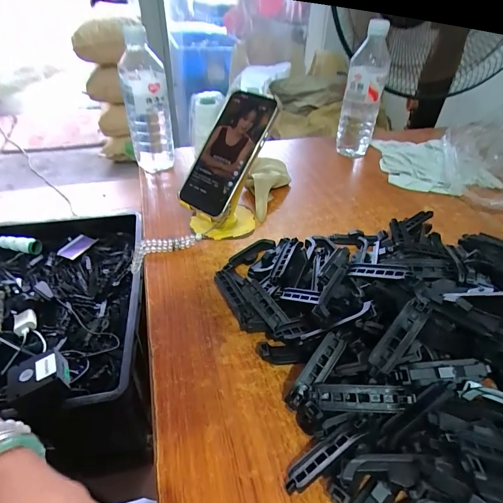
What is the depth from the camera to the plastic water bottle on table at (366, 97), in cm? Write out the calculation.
Edges: (380, 18), (349, 157)
Actual size across the line of sight ≈ 27.0 cm
Size in the image = √((380 − 349)² + (157 − 18)²) = 142 px
Focal length ≈ 330 px
Distance from the camera = focal length × actual size / size in the image = 330 × 27.0 / 142 = 62.7 cm
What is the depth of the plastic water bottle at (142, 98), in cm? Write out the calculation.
Edges: (133, 25), (159, 172)
Actual size across the line of sight ≈ 24.8 cm
Size in the image = √((159 − 133)² + (172 − 25)²) = 149 px
Distance from the camera = focal length × actual size / size in the image = 330 × 24.8 / 149 = 54.9 cm
